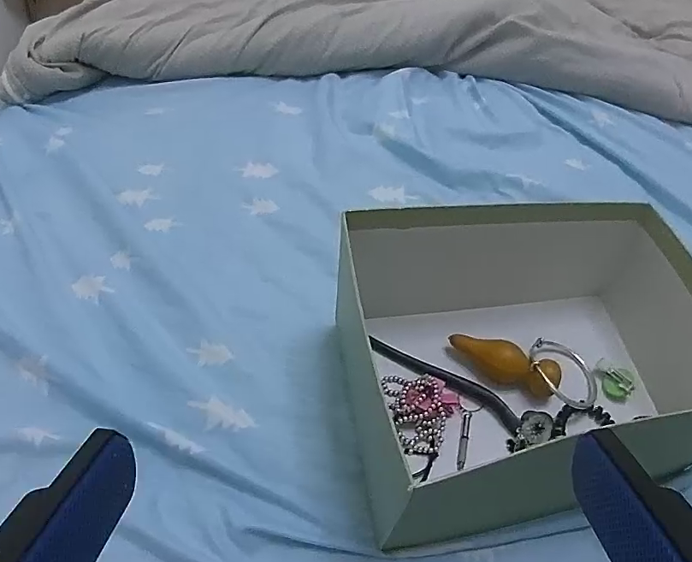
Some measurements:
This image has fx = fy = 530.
Does the camera see the bed located at (227, 236) from a shorter distance than the pale green box located at (482, 505)? (Y/N)
=> N
How far does point (523, 480) lie from the point of view of this shot in mm?
=> 233 mm
Tell me: point (508, 237) or point (62, 526), which is nearer the camera?
=> point (62, 526)
